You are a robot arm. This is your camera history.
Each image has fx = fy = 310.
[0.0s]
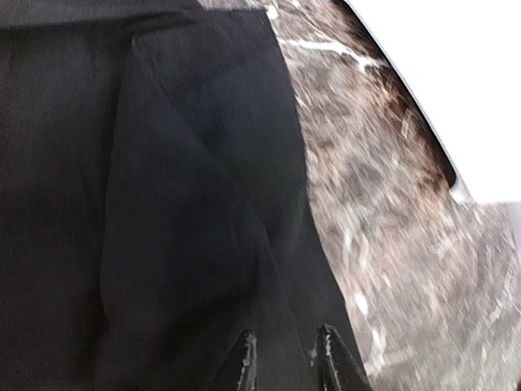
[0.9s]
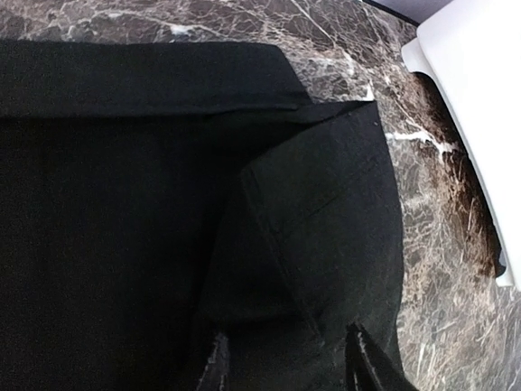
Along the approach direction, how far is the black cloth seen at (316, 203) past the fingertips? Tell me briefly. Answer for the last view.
Approximately 3.6 centimeters.

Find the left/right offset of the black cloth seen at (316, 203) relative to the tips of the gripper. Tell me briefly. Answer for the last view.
Around 1.0 centimeters right.

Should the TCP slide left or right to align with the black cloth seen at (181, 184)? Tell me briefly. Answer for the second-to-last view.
Going by the photo, left.

